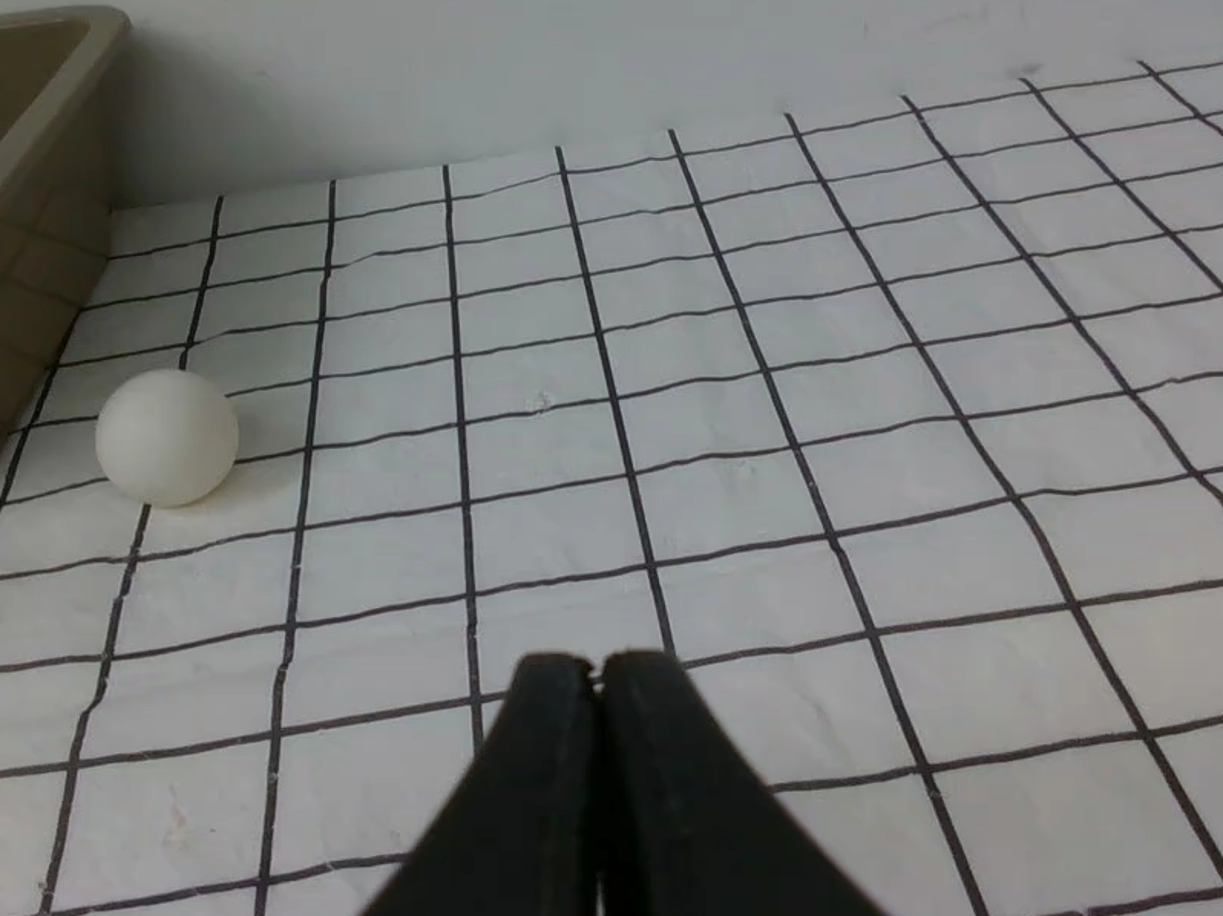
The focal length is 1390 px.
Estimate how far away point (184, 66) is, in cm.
57.0
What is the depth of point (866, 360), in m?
0.428
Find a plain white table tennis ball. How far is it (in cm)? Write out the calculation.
Location: (164, 431)
Opposite edges: (95, 438), (238, 438)
Size in pixels = 238 − 95 = 143 px
Real size ≈ 4.0 cm
Distance from the camera = focal length × real size ÷ size in pixels = 1390 × 4.0 ÷ 143 = 38.9 cm
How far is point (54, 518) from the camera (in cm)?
42.0
